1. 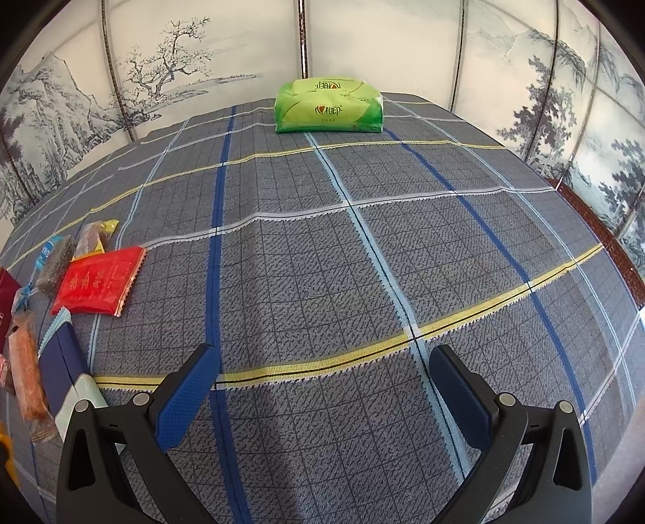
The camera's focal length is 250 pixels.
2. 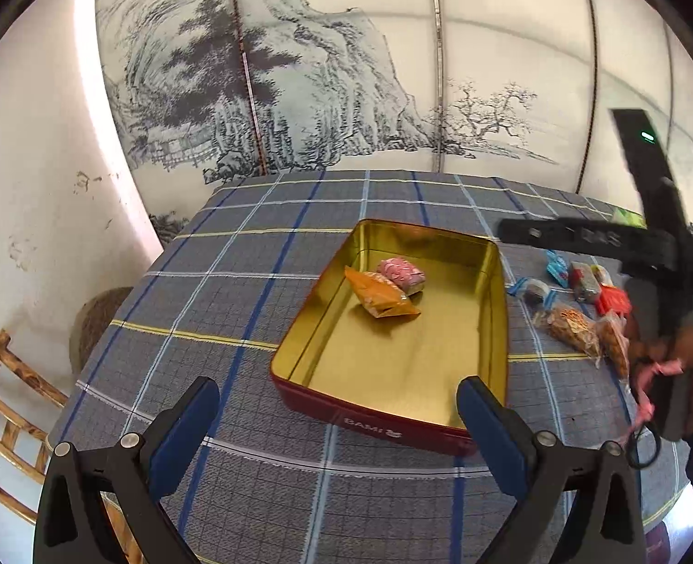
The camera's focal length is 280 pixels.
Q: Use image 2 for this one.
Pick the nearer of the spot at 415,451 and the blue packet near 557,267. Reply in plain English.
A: Comparing the spot at 415,451 with the blue packet near 557,267, the nearer to the camera is the spot at 415,451.
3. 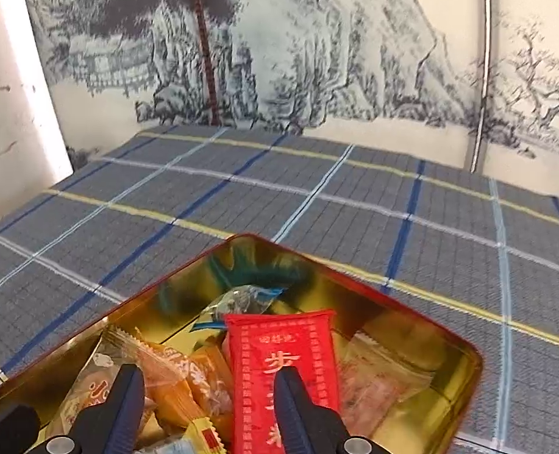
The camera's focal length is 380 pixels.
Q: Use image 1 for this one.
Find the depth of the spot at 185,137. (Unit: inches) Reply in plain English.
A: The spot at 185,137 has a depth from the camera of 12.5 in.
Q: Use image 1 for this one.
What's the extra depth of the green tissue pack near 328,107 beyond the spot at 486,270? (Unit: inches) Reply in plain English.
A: From the viewpoint, the green tissue pack near 328,107 is farther than the spot at 486,270 by approximately 4.1 in.
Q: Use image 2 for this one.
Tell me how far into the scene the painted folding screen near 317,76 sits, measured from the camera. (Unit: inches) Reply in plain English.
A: The painted folding screen near 317,76 appears at a camera distance of 23.0 in.
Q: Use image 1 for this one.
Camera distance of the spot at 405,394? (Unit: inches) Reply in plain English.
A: Seen from the camera, the spot at 405,394 lies at a depth of 4.1 in.
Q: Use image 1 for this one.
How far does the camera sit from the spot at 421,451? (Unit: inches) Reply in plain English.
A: The estimated depth of the spot at 421,451 from the camera is 3.4 in.
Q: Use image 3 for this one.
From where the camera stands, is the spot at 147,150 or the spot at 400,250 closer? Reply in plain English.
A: Comparing the spot at 147,150 with the spot at 400,250, the nearer to the camera is the spot at 400,250.
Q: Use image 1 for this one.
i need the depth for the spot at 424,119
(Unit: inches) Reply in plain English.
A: The estimated depth of the spot at 424,119 from the camera is 13.2 in.
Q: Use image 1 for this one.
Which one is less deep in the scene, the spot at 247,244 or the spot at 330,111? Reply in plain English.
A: Between the spot at 247,244 and the spot at 330,111, the lens is nearest to the spot at 247,244.
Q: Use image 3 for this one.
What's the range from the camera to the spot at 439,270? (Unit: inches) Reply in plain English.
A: The distance between the camera and the spot at 439,270 comes out to 9.8 in.
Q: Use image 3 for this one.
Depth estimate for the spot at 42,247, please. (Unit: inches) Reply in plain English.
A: The depth at the spot at 42,247 is 9.3 in.
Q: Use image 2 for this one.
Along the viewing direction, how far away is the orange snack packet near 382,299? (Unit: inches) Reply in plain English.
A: The distance from the camera to the orange snack packet near 382,299 is 10.7 in.
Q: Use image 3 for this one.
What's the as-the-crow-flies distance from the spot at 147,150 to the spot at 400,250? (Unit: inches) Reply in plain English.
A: The real-world distance between the spot at 147,150 and the spot at 400,250 is approximately 10.5 in.
